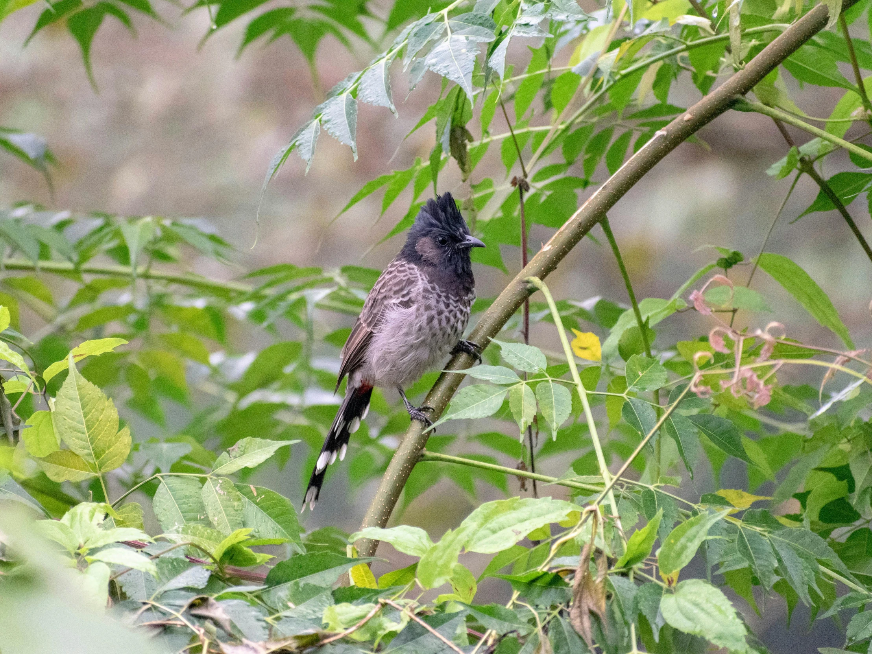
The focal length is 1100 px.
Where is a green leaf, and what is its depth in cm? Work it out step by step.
Position in the image: (510, 522)
Endpoints: (458, 530), (577, 505)
Span in the image = sqrt((577 - 458)^2 + (530 - 505)^2) = 122 px
True span: about 6.8 cm
Depth = focal length * true span / span in the image = 1100 * 6.8 / 122 = 61.3 cm
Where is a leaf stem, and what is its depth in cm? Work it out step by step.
Position in the image: (578, 389)
Endpoints: (538, 277), (616, 514)
Span in the image = sqrt((616 - 538)^2 + (514 - 277)^2) = 250 px
True span: about 15.8 cm
Depth = focal length * true span / span in the image = 1100 * 15.8 / 250 = 69.5 cm
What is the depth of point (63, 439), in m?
0.69
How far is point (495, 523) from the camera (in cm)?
61.7
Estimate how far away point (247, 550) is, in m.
0.65
